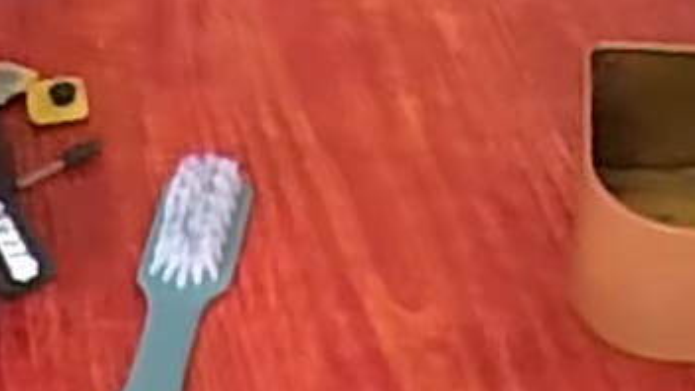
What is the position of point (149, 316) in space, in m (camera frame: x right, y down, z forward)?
(-0.069, 0.043, 0.564)

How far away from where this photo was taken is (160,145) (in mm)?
632

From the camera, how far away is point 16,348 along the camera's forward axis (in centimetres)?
55.5

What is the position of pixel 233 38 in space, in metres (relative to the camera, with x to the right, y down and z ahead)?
(-0.048, -0.067, 0.678)

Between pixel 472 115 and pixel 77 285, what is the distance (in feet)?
0.56

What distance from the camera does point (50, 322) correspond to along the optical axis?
1.845 feet

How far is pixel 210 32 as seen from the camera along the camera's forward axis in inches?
26.89

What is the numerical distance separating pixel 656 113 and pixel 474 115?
0.09m

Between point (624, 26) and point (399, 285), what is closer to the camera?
point (399, 285)

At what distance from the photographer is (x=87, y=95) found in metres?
0.65

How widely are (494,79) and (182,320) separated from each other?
0.18m

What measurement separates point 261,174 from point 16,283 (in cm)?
11.3

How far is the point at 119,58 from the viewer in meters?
0.67

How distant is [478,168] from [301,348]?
0.11 meters

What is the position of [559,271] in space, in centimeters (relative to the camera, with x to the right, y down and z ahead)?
(7.7, 2.7, 57.3)

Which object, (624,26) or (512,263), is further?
(624,26)

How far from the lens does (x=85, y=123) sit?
643 mm

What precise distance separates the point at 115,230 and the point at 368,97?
0.12 metres

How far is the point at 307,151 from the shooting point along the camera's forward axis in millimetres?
625

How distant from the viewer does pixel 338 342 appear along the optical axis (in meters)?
0.56
